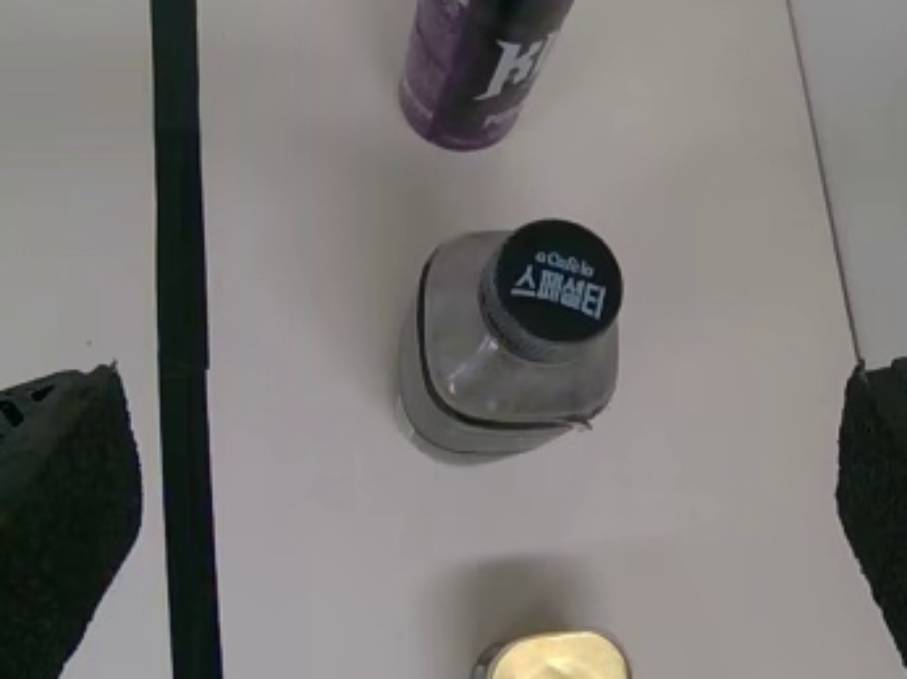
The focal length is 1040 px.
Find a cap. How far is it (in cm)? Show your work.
Pixel: (551, 294)
Edge pixels: (489, 319), (611, 254)
Size in the image = √((611 − 489)² + (319 − 254)²) = 138 px
Actual size ≈ 4.1 cm
Depth = focal length × actual size / size in the image = 1040 × 4.1 / 138 = 30.9 cm
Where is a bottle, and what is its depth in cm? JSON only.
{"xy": [512, 339], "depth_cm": 29.9}
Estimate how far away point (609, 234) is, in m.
0.489
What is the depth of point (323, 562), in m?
0.416
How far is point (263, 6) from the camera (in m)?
0.474
